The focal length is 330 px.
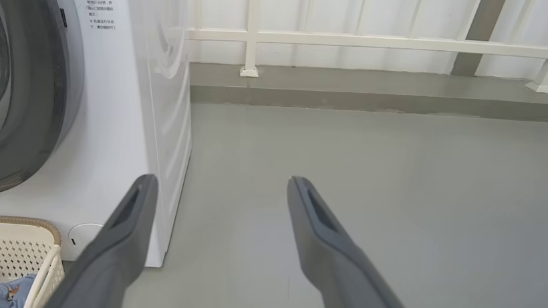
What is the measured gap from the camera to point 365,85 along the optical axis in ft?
4.18

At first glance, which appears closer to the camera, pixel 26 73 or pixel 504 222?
pixel 26 73

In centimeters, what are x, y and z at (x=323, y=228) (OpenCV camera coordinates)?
(1.2, 1.8, 8.8)

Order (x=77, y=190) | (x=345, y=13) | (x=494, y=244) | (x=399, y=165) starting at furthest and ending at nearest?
(x=345, y=13)
(x=399, y=165)
(x=494, y=244)
(x=77, y=190)

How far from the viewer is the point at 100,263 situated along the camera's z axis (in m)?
0.07

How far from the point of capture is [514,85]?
4.543ft

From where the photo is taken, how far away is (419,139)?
3.635ft

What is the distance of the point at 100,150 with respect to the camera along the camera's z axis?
0.42m

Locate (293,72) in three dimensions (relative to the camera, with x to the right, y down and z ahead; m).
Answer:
(0.071, -0.319, 1.322)

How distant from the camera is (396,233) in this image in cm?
76.1

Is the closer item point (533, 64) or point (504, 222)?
point (504, 222)

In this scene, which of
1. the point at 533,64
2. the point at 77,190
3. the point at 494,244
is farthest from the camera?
the point at 533,64

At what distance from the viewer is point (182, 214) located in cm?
71.6

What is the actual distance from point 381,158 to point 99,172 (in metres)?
0.78

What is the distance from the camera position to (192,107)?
44.79 inches

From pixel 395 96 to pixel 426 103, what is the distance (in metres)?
0.11

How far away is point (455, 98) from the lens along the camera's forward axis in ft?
4.08

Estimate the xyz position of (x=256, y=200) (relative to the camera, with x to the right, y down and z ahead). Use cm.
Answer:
(-4.4, 10.7, 79.1)

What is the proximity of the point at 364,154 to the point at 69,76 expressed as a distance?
838 mm

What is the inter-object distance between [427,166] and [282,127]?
41.2 centimetres

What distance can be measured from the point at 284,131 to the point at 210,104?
0.971 feet

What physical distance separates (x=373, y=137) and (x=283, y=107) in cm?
31.5

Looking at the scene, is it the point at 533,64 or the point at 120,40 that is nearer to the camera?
the point at 120,40
